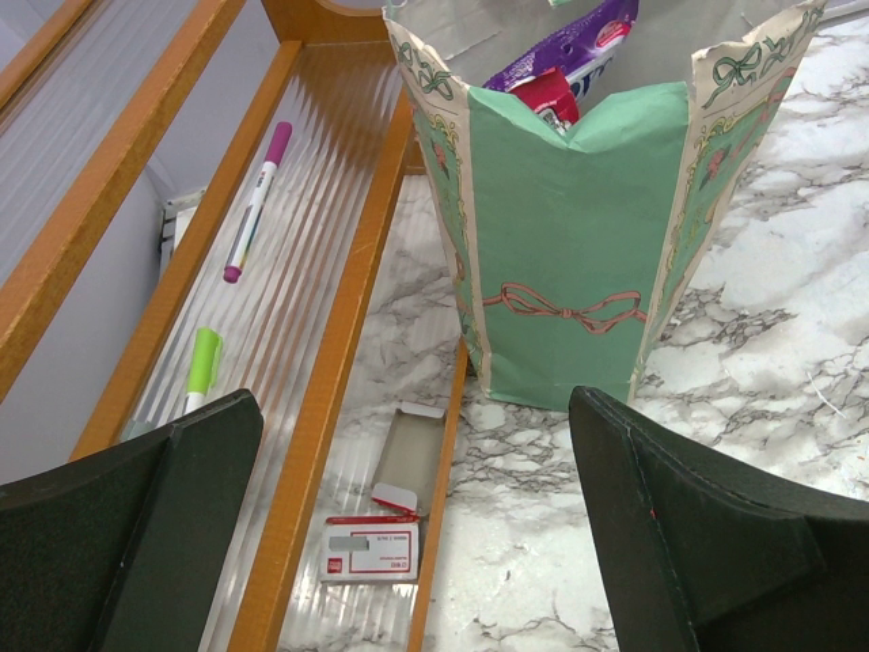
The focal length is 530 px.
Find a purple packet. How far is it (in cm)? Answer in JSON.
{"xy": [580, 48], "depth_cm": 30.9}
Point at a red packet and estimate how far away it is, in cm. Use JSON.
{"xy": [547, 94], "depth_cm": 27.6}
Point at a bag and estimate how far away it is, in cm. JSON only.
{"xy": [577, 231], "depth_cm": 26.7}
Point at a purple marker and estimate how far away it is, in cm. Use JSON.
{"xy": [242, 243], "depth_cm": 33.9}
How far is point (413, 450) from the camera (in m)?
0.405
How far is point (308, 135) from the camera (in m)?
0.406
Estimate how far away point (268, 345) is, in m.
0.317
